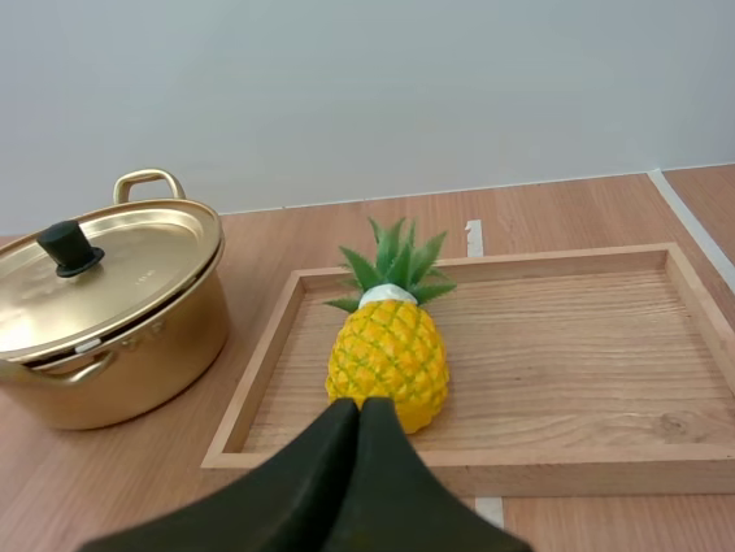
Turning the image 90 degrees counterclockwise, in which half would the pot at (113, 311) land, top or bottom? -> bottom
With the camera held level facing south, which way from centre lies the black knob, east or west? -> east
After an up-down flip of the picture, where would the pineapple sit relative to the lid: left or right? -> right
Excluding the object nearer the left edge of the view, which one remains, the black knob or the pineapple? -> the pineapple
If someone looks at a mirrored copy of this photo, which side, left or right, should they search for the wooden tray at (604, 378)? -> left
